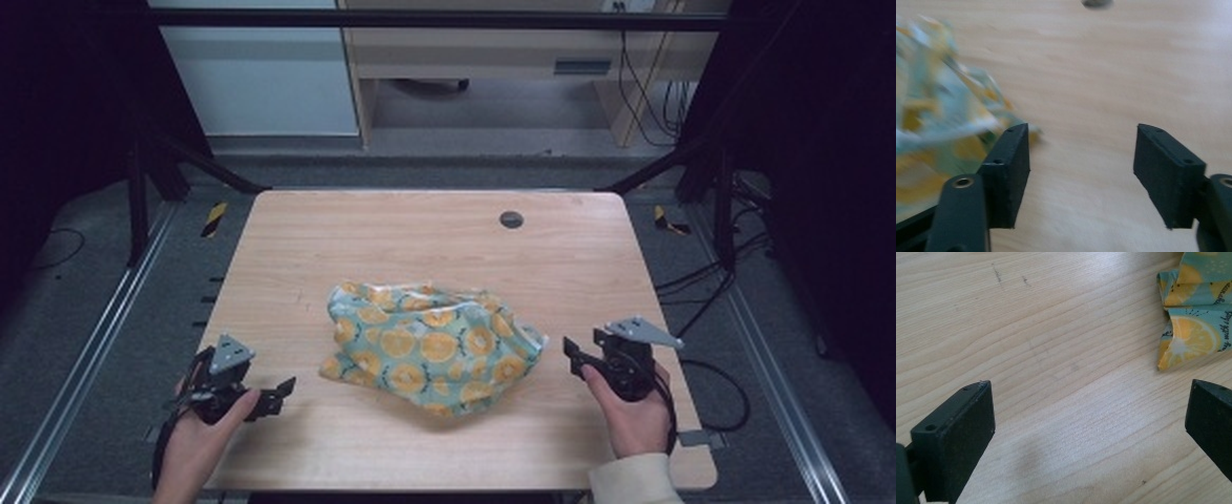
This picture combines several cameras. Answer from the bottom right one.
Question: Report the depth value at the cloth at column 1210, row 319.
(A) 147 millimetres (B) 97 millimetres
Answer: A

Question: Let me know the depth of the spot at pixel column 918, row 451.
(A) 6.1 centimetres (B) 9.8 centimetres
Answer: A

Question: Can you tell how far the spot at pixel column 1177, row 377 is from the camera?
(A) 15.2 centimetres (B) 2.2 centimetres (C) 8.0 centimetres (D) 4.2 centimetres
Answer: A

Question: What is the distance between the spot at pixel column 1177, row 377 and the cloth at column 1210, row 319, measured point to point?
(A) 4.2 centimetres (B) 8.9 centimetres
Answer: A

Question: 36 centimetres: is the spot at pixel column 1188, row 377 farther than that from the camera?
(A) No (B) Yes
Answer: A

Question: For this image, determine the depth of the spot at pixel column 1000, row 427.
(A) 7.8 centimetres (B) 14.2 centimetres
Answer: B

